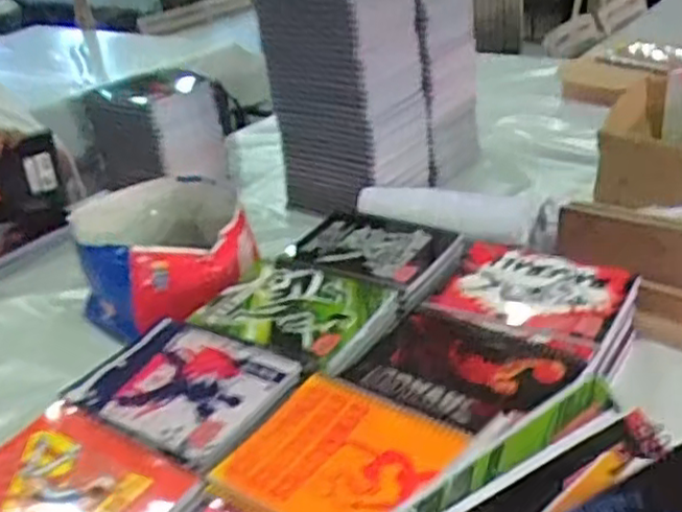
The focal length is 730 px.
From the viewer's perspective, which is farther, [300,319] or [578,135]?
[578,135]

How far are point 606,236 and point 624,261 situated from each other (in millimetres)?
33

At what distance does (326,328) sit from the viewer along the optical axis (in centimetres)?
74.0

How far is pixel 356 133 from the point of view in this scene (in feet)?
3.155

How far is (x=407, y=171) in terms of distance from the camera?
1303 mm

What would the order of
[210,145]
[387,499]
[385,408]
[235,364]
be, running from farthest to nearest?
1. [210,145]
2. [235,364]
3. [385,408]
4. [387,499]

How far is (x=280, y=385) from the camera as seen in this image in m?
0.654

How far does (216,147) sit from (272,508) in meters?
0.734

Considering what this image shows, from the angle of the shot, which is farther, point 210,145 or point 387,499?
point 210,145

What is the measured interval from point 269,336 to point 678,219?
1.504 ft

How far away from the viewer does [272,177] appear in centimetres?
129.6

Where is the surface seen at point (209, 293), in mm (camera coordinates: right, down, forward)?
(-150, 42, 829)

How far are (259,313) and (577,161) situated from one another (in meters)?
0.657

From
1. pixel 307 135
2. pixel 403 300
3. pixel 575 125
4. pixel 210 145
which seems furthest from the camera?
pixel 575 125

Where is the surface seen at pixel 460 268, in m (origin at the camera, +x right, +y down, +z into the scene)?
(0.132, 0.013, 0.806)

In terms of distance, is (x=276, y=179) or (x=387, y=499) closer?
(x=387, y=499)

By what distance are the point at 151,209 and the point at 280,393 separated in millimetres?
392

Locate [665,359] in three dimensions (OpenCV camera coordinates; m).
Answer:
(0.340, 0.109, 0.762)

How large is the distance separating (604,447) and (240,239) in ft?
1.966

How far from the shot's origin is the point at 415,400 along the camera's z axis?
2.080 feet

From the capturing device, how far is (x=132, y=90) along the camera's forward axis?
1131 millimetres

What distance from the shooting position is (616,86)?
1332mm

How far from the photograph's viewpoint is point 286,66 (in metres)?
0.948
